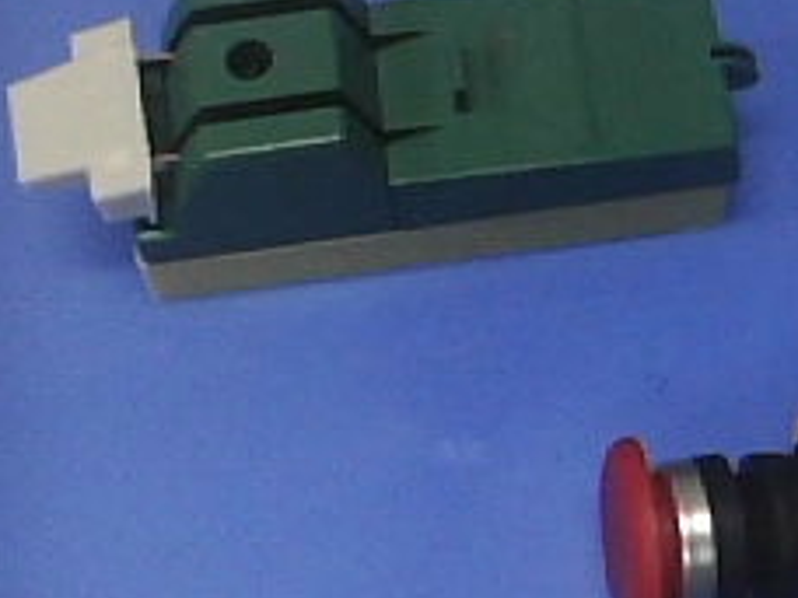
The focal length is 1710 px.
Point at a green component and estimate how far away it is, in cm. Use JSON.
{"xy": [313, 110], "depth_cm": 31.3}
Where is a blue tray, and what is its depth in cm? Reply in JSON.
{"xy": [117, 564], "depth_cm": 33.6}
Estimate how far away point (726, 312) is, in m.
0.34
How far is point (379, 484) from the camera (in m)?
0.34
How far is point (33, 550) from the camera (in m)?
0.34
